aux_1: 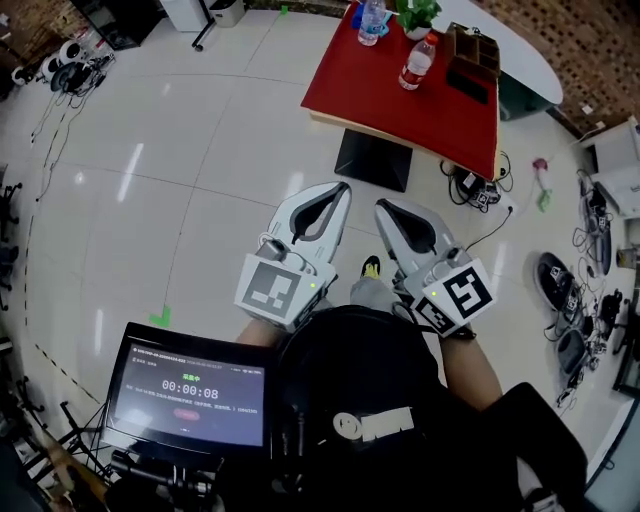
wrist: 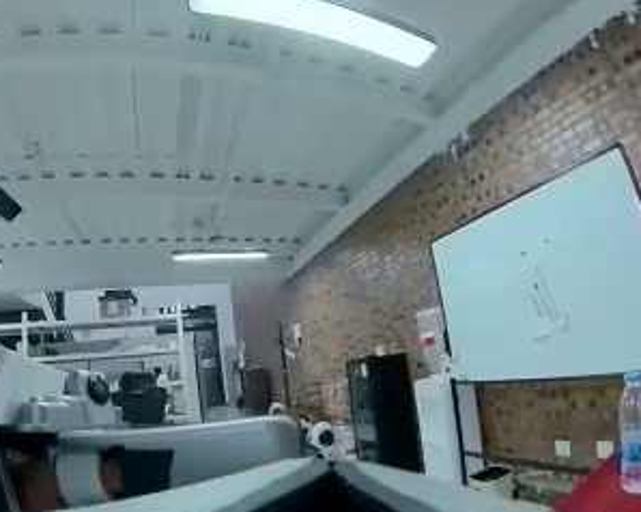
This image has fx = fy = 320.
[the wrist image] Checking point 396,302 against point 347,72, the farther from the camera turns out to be point 396,302.
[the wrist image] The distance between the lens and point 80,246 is three hundred ninety-five centimetres.
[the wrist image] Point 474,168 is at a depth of two hundred nine centimetres.
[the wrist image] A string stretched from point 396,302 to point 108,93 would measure two hundred seventy-eight centimetres.
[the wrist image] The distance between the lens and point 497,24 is one hundred seventy-six centimetres.
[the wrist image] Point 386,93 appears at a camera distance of two hundred thirty-one centimetres.
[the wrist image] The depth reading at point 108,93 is one hundred ninety-four centimetres.
